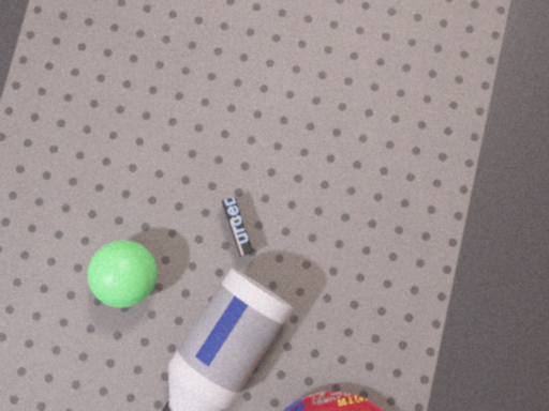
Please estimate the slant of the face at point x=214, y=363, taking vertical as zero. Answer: 89 degrees.
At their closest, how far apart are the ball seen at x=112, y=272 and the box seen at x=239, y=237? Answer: 70 mm.
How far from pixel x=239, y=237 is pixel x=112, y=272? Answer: 110 mm.
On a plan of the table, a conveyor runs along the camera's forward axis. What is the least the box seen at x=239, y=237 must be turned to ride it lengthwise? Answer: 20 degrees.
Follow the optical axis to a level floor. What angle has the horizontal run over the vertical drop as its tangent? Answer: 5 degrees.
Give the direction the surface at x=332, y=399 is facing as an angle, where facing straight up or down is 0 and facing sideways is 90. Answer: 39 degrees.
